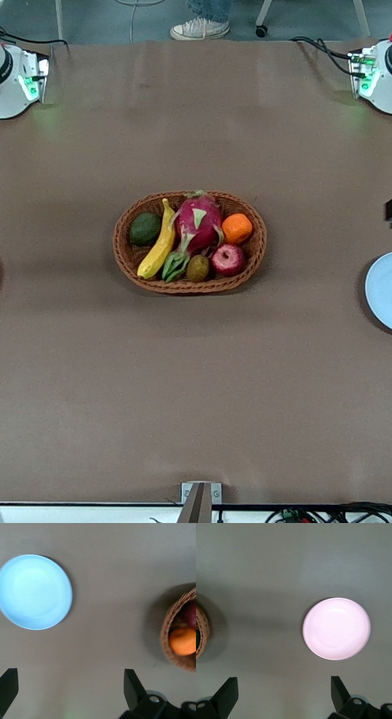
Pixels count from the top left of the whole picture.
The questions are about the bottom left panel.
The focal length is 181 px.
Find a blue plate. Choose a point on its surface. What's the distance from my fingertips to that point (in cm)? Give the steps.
Where the fingertips would meet: at (70, 679), depth ~ 16.4 cm
Blue plate: at (34, 591), depth ~ 48.4 cm
Ahead = object depth - fingertip depth = 48.4 - 16.4 = 32.0 cm
Right of the fingertips ~ -11.9 cm
Down from the fingertips ~ -11.5 cm
Total distance = sqrt(ahead**2 + right**2 + down**2) = sqrt(32.0**2 + (-11.9)**2 + (-11.5)**2) = 36.0 cm
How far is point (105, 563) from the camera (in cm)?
46.4
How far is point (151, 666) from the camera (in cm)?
55.1
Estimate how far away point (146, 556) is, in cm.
45.6
